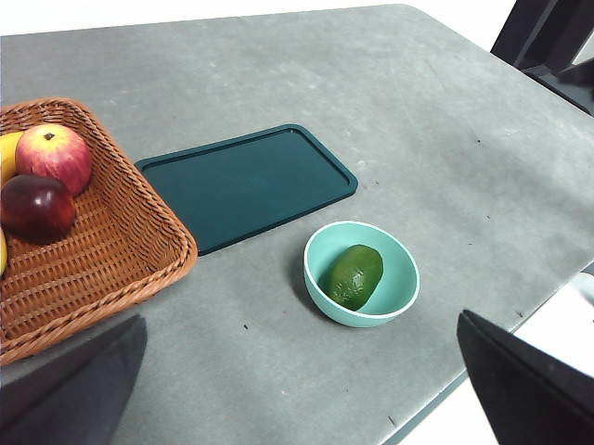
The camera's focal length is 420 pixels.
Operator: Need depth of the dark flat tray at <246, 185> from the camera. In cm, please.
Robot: About 55 centimeters.
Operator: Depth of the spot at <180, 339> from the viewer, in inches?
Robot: About 15 inches.
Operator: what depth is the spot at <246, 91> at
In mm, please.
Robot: About 703 millimeters.
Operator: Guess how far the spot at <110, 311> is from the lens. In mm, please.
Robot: About 336 millimeters.
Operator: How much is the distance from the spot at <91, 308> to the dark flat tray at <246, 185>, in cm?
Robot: About 26 centimeters.
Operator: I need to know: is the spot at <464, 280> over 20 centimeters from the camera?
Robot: Yes.
